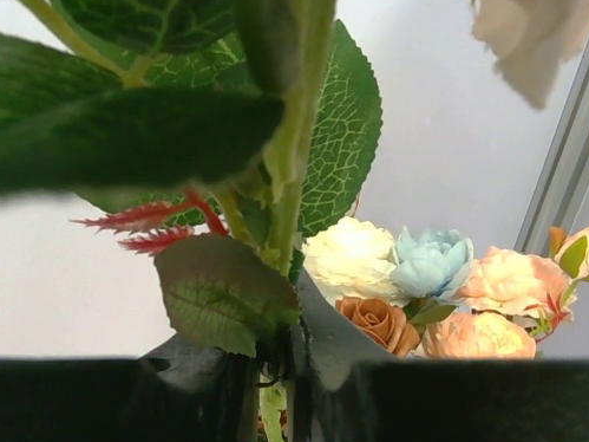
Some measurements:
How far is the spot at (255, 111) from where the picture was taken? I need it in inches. 2.7 in
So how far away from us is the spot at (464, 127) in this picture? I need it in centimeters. 48.4 cm
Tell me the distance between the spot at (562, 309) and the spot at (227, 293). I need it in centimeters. 26.3 cm
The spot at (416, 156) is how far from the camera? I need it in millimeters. 494 mm
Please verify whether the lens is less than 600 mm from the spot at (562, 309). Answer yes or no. yes
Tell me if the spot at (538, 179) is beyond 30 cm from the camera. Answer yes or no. yes
